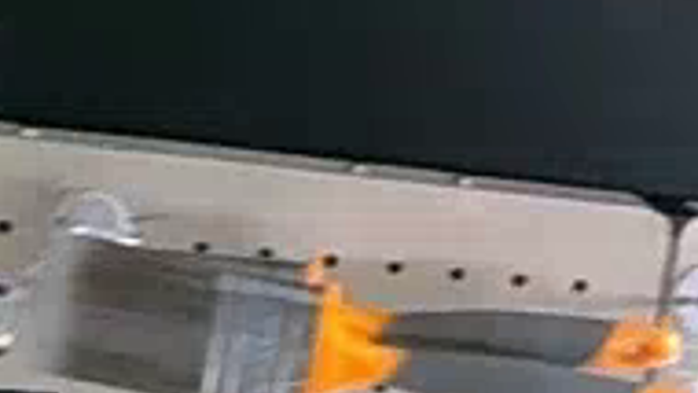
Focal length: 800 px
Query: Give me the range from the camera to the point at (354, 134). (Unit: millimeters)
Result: 387 mm
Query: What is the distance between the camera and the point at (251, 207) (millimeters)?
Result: 365 mm
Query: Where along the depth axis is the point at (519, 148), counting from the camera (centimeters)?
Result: 38.3 cm
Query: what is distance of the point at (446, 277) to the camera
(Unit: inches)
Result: 14.5 in
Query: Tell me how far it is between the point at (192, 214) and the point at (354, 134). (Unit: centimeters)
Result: 8.3 cm
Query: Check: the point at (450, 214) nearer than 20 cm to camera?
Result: no
